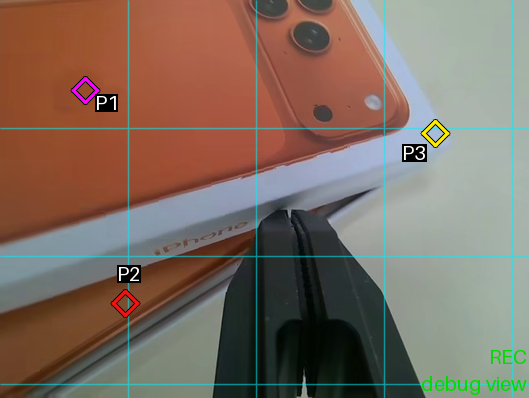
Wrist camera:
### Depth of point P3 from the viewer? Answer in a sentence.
The camera is 11.2 centimetres from point P3.

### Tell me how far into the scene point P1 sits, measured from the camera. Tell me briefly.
9.5 centimetres, roughly.

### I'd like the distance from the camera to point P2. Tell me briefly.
Roughly 10.2 centimetres.

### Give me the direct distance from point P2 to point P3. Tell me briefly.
Roughly 11.7 centimetres.

